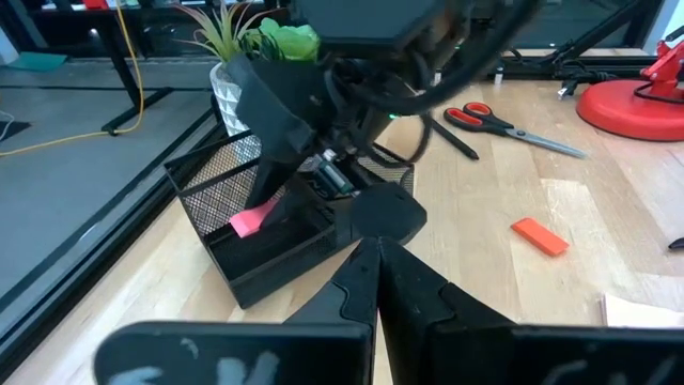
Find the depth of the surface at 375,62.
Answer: 8.1 in
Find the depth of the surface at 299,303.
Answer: 11.5 in
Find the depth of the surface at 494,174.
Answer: 16.3 in
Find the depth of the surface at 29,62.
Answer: 138.0 in
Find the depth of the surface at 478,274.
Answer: 12.0 in
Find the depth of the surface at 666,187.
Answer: 14.8 in
